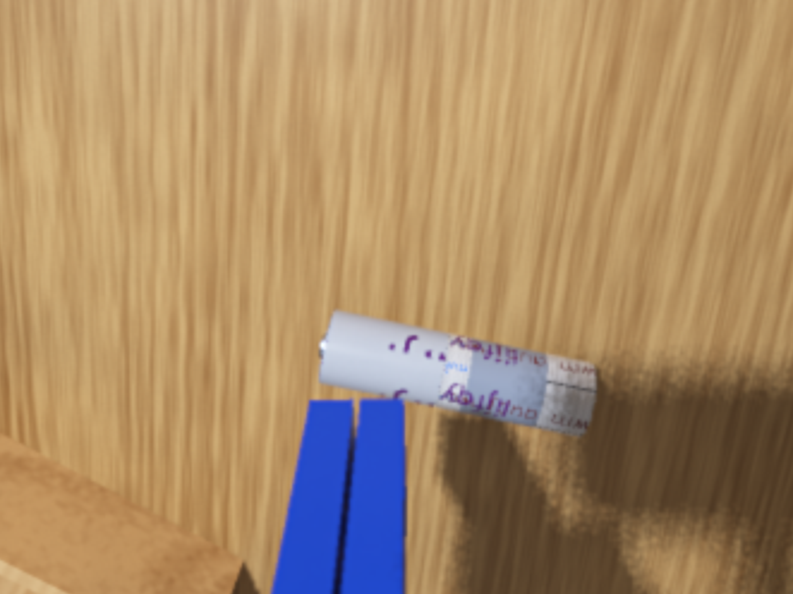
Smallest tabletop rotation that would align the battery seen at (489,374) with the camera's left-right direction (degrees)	11°
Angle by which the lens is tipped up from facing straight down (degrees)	22°
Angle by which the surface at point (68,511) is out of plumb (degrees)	0°
